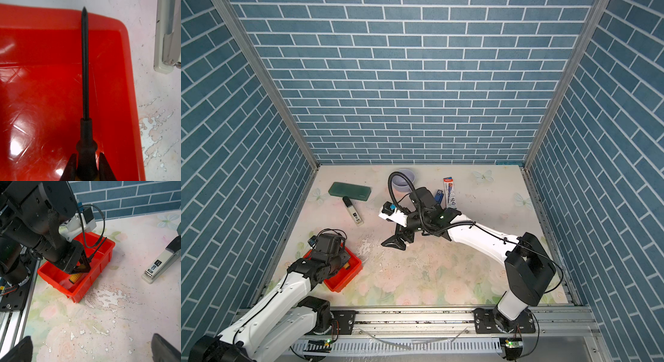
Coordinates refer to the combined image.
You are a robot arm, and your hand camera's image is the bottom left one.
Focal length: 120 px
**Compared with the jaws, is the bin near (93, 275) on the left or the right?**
Right

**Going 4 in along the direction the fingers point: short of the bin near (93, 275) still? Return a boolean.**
True

